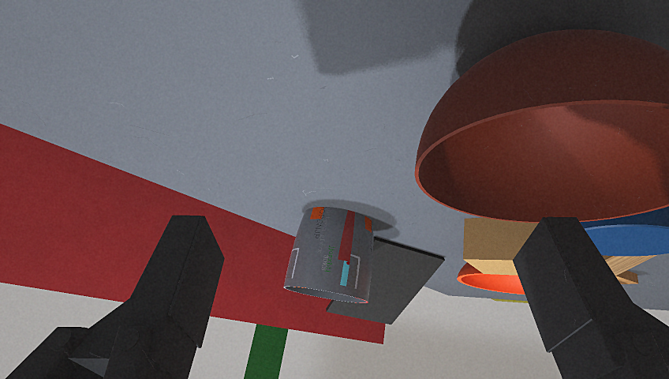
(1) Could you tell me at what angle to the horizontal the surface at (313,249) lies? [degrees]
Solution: 87°
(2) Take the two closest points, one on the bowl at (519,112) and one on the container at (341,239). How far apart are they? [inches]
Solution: 6.6 inches
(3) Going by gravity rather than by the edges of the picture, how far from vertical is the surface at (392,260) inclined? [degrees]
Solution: 51°
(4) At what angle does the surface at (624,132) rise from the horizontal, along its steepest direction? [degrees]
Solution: 57°
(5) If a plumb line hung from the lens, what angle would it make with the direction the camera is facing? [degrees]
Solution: 69°
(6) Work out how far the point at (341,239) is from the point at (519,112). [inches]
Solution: 9.5 inches
